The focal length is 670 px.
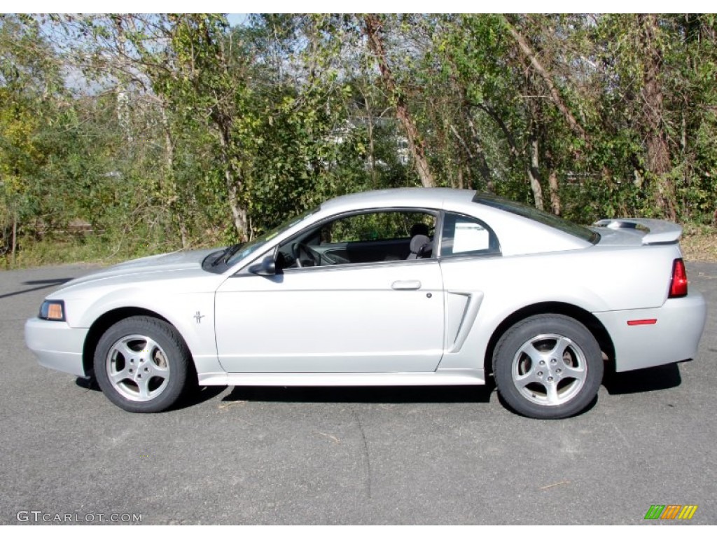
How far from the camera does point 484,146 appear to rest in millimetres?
14555

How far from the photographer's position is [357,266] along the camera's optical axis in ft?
15.1

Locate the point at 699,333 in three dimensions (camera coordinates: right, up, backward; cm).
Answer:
(225, -42, -445)

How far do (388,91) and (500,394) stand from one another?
7.64m

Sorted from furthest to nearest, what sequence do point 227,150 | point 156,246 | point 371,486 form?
point 156,246 > point 227,150 > point 371,486

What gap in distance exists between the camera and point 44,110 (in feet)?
37.1

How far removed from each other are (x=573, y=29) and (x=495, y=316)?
28.8ft

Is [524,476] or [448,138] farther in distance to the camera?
[448,138]

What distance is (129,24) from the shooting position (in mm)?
10312

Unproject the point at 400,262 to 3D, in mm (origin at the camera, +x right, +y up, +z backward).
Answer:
(287, 45, -4566)

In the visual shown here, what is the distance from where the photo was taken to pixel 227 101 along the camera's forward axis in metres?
10.2

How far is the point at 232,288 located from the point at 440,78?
7.89 metres

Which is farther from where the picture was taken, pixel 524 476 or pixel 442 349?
pixel 442 349

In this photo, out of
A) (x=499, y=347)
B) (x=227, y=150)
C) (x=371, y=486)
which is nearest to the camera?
(x=371, y=486)

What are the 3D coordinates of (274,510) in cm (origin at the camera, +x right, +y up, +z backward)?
(-44, -125, -351)

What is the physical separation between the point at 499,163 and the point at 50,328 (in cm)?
1145

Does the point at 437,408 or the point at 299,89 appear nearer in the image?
the point at 437,408

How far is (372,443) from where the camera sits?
168 inches

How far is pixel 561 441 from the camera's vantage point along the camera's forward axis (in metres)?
4.15

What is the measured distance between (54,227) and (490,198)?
1267cm

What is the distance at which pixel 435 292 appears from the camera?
14.6ft

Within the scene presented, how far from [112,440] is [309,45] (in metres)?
7.65

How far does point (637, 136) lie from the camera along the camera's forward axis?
11578 mm
